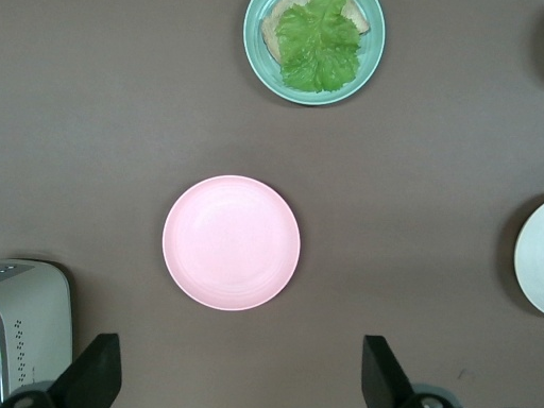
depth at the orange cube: Orange cube not found.
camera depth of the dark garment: Not in this picture.
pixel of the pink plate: (231, 241)
